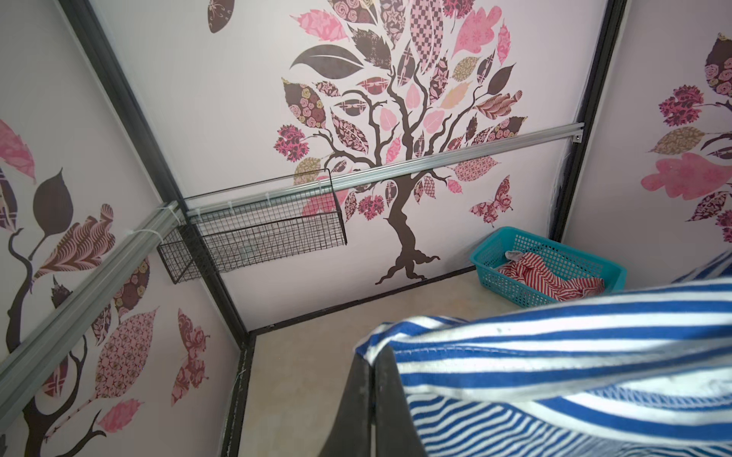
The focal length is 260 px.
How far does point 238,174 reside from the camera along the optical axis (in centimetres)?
65.3

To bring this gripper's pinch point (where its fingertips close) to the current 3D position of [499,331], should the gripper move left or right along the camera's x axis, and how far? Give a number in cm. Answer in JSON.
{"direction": "right", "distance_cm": 5.6}

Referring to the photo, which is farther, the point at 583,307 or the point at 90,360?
the point at 90,360

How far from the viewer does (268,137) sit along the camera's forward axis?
0.632m

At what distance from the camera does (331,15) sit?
56.1cm

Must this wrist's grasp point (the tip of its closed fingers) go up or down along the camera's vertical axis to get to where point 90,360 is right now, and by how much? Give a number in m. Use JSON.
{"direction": "down", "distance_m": 0.128}

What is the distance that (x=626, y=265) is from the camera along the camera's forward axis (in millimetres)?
815

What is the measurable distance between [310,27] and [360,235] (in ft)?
1.732

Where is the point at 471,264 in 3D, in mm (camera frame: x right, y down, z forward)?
(409, 162, 1012)

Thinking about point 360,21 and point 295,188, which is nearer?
point 360,21

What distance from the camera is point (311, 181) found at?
708 mm

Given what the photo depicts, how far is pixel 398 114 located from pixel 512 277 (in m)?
0.605

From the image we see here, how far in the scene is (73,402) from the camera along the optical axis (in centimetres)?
31.8

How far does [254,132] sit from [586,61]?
98.2cm

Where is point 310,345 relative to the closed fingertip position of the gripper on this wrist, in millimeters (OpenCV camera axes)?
(-171, 296, 665)

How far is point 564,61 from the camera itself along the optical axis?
2.472 ft

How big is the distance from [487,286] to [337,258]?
1.655ft

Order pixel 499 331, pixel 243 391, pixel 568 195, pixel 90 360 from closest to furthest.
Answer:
pixel 499 331 < pixel 90 360 < pixel 243 391 < pixel 568 195

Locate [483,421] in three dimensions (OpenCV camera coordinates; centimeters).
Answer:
(5.4, 8.7, 11.8)

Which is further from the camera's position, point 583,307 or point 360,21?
point 360,21

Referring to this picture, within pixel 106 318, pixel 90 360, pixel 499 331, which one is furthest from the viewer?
pixel 106 318

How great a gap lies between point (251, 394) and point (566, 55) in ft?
4.095

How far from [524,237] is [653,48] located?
0.577 m

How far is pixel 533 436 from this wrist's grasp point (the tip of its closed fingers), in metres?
0.096

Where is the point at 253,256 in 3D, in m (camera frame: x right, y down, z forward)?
(-0.342, 0.099, 0.760)

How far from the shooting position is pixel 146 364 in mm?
440

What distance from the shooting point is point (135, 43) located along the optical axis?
1.638 ft
